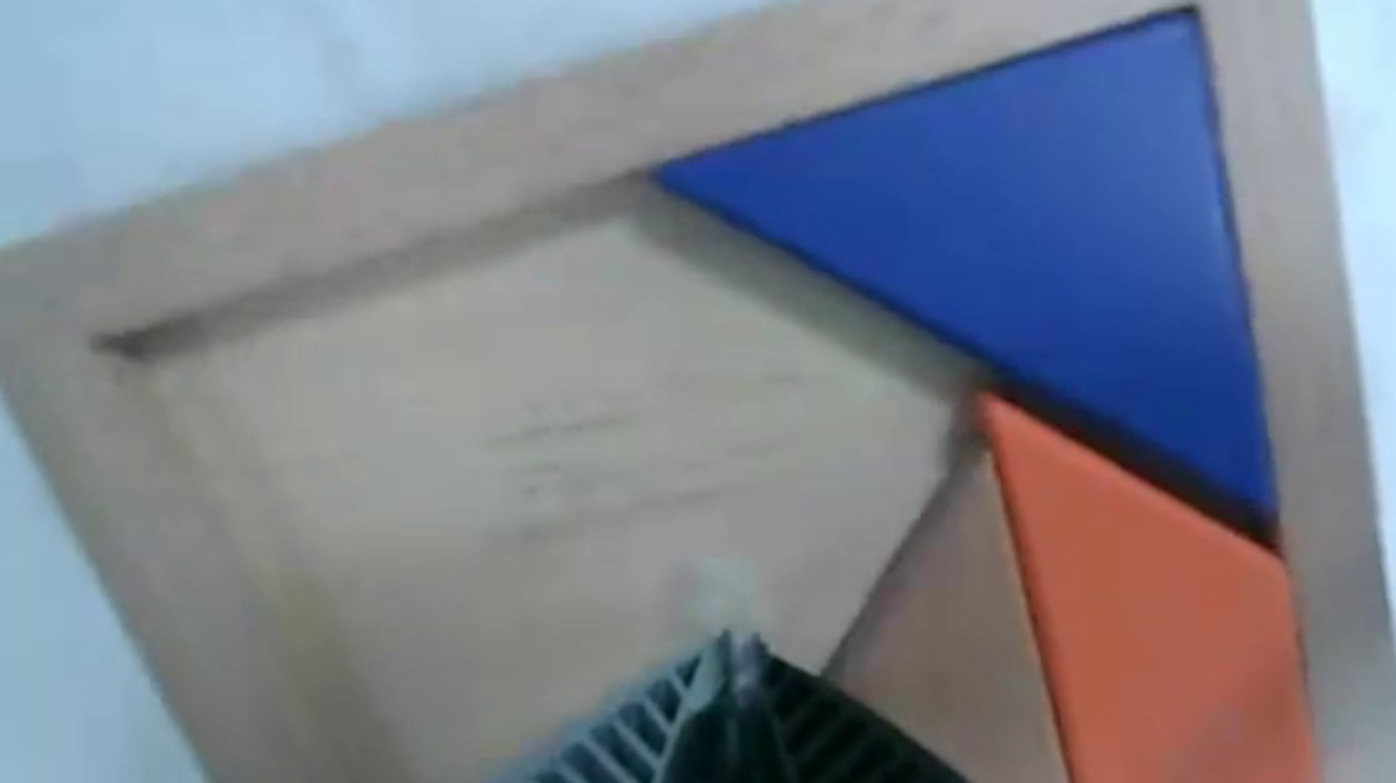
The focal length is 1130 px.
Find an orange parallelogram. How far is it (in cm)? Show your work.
Location: (1152, 656)
Edges: (1049, 696), (1295, 637)
Size in pixels = √((1295 − 1049)² + (696 − 637)²) = 253 px
Physical size ≈ 2.5 cm
Depth = focal length × physical size / size in pixels = 1130 × 2.5 / 253 = 11.2 cm
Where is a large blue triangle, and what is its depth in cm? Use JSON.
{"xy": [1026, 226], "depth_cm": 9.9}
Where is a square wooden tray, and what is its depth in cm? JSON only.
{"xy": [626, 116], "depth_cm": 9.7}
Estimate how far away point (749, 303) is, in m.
0.107
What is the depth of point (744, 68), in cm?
9.6
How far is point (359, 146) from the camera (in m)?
0.097
